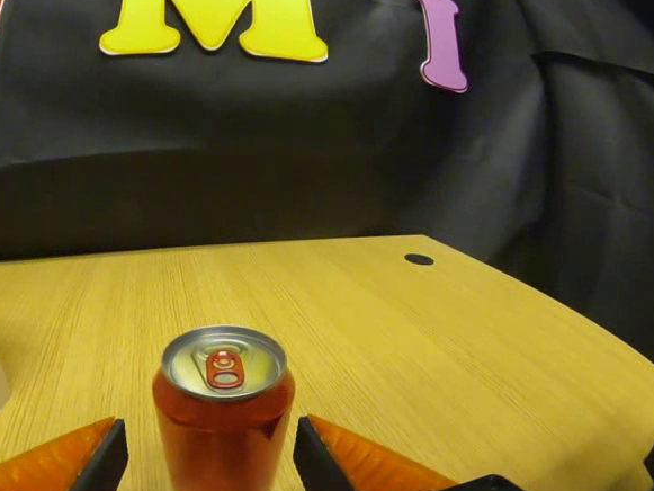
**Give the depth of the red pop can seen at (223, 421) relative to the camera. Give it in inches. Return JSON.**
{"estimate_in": 4}

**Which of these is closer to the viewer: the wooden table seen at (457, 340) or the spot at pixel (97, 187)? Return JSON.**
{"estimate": "wooden table seen at (457, 340)"}

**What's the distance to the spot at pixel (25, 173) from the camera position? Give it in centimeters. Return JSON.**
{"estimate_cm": 35}

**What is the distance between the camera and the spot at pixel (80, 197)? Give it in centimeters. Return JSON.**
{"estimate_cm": 41}

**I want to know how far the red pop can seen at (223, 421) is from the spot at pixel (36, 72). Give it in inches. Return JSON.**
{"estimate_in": 21}

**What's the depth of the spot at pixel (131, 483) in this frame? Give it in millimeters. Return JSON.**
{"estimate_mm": 140}

